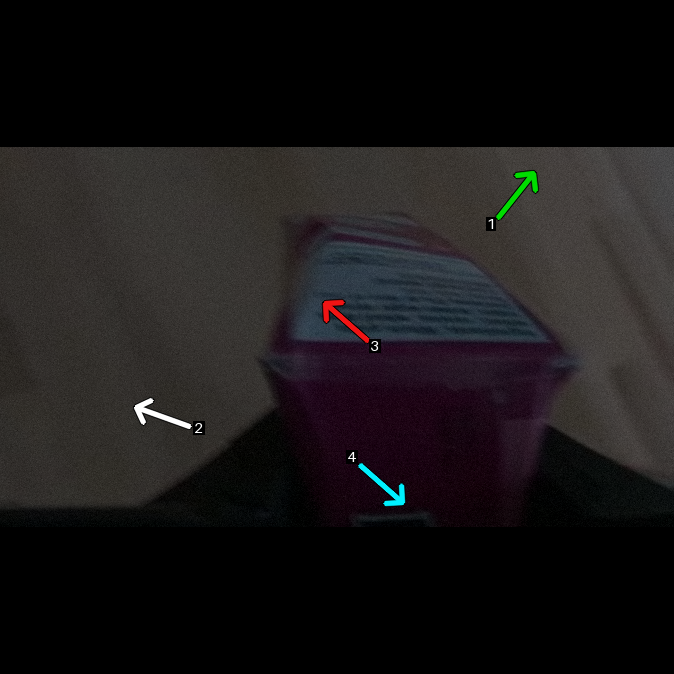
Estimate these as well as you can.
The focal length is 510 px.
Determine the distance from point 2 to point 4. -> 13.8in.
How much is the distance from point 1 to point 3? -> 15.8in.
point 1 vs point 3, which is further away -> Point 1.
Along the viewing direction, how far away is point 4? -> 2.7in.
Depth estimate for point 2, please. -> 15.0in.
